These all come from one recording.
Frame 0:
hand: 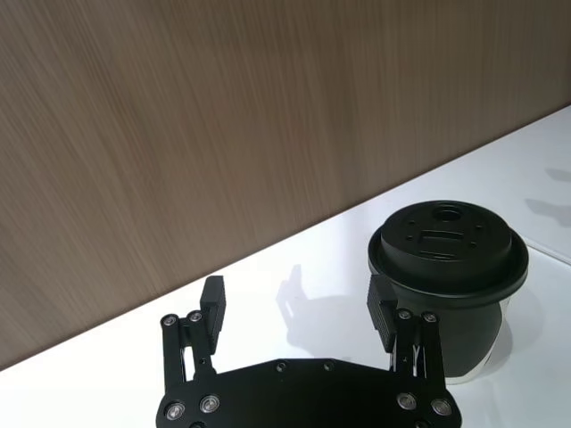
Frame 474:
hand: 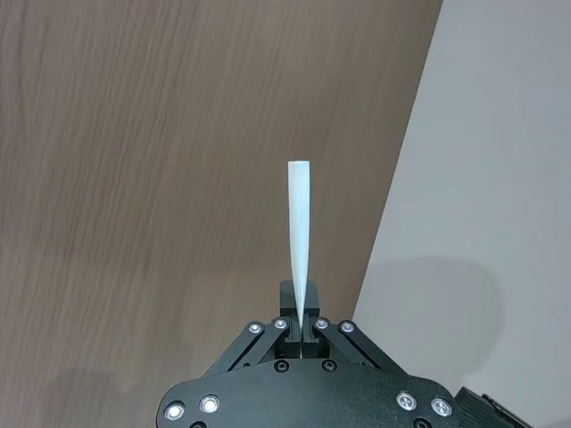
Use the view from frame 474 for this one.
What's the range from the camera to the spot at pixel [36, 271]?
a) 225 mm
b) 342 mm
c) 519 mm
a
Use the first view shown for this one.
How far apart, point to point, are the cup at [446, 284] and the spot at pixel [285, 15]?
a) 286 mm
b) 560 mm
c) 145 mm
a
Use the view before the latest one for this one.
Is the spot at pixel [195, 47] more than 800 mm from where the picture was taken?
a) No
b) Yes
a
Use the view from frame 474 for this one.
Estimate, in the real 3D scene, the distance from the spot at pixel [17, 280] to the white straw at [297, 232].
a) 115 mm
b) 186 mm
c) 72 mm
b
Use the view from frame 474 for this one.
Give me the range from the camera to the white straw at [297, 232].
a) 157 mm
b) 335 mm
a
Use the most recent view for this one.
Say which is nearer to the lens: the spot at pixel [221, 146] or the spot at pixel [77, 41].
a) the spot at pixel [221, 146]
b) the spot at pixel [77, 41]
b
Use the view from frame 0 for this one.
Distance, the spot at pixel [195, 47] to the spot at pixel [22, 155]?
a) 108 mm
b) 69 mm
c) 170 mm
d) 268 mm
c
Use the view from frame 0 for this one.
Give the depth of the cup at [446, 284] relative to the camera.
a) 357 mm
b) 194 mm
b
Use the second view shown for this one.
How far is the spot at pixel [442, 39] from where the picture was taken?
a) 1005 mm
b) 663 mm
b
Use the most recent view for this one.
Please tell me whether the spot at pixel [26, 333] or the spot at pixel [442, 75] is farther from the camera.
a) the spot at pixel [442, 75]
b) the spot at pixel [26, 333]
a
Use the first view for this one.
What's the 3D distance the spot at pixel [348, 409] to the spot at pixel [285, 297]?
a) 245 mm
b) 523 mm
a
